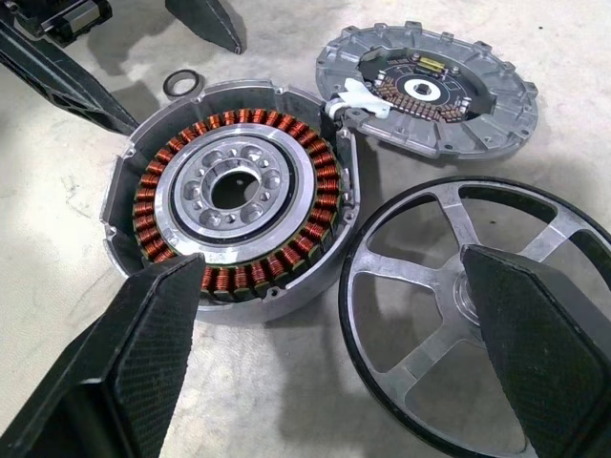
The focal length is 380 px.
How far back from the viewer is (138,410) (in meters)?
0.062

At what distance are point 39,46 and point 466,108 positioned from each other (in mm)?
164

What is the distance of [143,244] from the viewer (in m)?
0.125

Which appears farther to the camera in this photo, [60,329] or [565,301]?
[60,329]

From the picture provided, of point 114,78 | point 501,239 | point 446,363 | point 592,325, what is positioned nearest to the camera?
point 592,325

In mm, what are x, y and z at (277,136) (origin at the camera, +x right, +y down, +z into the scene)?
(-10, -33, 136)

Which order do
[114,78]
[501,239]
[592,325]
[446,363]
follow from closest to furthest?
[592,325] < [446,363] < [501,239] < [114,78]

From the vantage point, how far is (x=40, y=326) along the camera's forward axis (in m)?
0.134

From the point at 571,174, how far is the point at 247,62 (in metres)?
0.153

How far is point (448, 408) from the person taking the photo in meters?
0.110

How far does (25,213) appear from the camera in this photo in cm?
15.9

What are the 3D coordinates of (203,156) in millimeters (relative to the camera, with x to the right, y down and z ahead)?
(-36, -25, 134)

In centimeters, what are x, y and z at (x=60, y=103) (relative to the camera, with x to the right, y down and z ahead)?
(-9.7, -4.9, 14.7)

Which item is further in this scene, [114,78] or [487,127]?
[114,78]

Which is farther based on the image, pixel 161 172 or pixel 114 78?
pixel 114 78

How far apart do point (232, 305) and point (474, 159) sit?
3.65 inches

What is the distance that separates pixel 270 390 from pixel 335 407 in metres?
0.021

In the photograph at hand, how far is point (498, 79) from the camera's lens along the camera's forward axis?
0.523 ft

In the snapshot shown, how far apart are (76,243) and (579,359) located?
0.533 feet

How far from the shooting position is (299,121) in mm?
141

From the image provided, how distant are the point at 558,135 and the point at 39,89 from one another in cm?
20.9

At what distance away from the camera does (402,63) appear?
16.6cm

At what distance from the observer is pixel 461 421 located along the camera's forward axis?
108 millimetres
